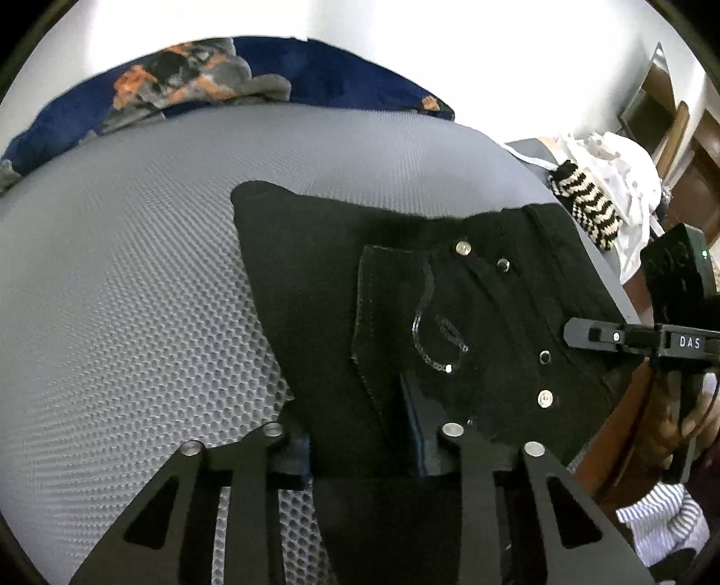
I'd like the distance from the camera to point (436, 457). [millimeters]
71 millimeters.

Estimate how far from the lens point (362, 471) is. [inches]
3.9 inches.

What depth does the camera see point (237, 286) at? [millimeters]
164 millimeters.

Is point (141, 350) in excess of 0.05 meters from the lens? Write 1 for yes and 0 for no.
1

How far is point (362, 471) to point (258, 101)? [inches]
18.2 inches.

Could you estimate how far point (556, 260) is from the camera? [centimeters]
16.7 centimeters.

